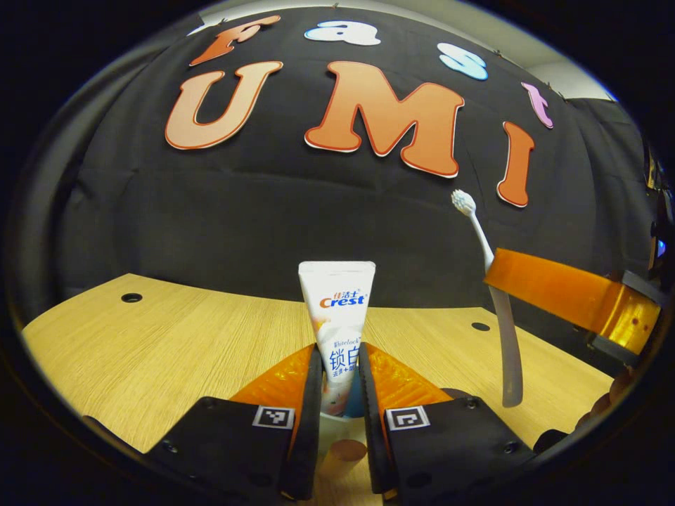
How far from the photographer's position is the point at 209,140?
0.40 meters

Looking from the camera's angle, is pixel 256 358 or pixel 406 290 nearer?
pixel 256 358

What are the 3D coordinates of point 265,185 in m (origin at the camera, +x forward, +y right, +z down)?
(0.446, -0.155, -0.166)

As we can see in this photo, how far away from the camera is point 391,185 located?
477 mm

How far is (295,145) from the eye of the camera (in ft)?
1.41

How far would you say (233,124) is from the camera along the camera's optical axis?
39.5 cm

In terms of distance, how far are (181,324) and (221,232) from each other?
0.24 m

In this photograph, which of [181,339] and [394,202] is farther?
[394,202]

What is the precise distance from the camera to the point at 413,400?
0.256 ft

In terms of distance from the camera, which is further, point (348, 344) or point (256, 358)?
point (256, 358)

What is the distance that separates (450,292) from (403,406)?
1.908 ft

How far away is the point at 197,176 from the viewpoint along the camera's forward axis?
417 mm

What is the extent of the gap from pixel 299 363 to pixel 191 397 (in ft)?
0.68

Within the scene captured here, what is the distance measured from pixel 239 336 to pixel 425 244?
46.9cm

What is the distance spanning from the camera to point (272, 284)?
20.03 inches

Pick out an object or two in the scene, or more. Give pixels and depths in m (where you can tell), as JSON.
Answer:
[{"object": "light wooden desktop", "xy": [173, 344], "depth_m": 0.261}, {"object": "white toothbrush", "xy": [502, 330]}, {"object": "white toothpaste tube", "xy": [338, 316], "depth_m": 0.115}]

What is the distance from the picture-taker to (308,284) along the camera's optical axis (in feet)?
0.36

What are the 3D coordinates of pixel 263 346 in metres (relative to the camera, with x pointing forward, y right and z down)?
(0.330, -0.124, 0.174)
